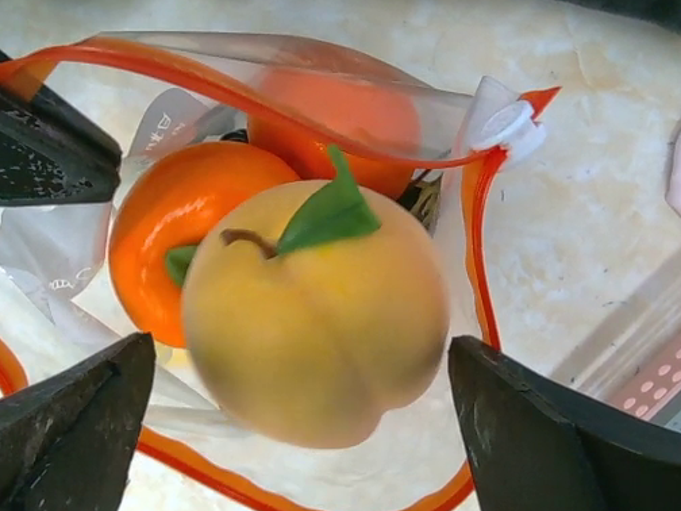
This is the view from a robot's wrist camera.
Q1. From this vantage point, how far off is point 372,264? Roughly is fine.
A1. 0.15 m

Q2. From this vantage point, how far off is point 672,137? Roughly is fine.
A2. 0.35 m

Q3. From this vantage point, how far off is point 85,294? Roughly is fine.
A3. 0.37 m

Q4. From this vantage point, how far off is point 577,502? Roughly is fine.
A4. 0.08 m

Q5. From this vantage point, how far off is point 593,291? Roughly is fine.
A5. 0.36 m

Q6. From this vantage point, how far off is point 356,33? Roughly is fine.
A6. 0.35 m

